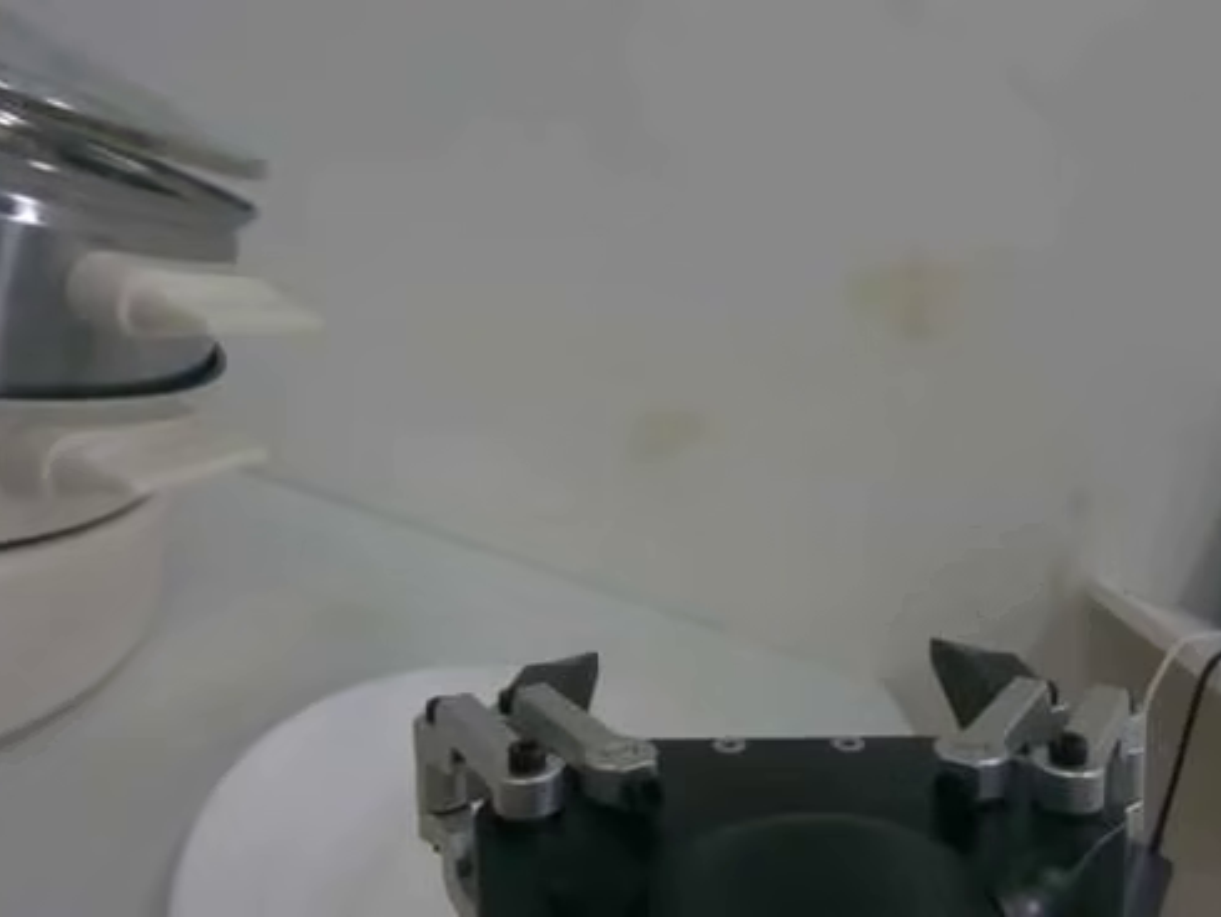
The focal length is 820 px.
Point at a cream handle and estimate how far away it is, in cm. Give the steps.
Pixel: (153, 297)
Endpoints: (67, 287), (314, 317)
Span in pixels = sqrt((314 - 67)^2 + (317 - 287)^2) = 249 px
True span ≈ 8.4 cm
Depth = focal length * true span / span in pixels = 820 * 8.4 / 249 = 27.7 cm
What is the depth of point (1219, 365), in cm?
70.1
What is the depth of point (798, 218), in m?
0.643
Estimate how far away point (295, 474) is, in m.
0.644
